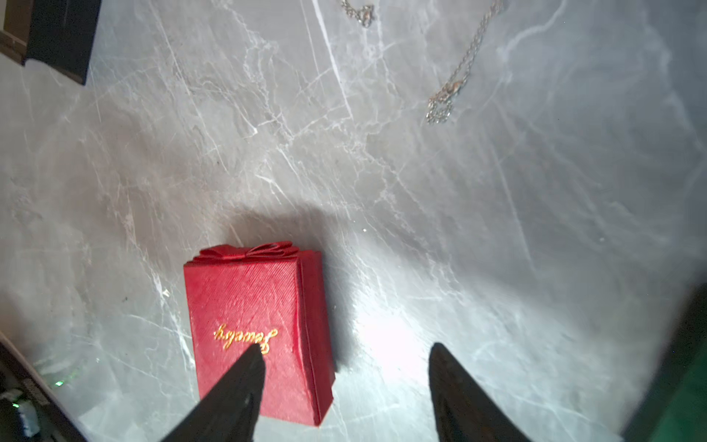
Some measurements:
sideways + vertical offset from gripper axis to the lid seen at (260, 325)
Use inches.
It's 1.9 inches to the left and 1.0 inches down.
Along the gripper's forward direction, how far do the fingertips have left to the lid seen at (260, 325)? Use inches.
Estimated 1.4 inches.
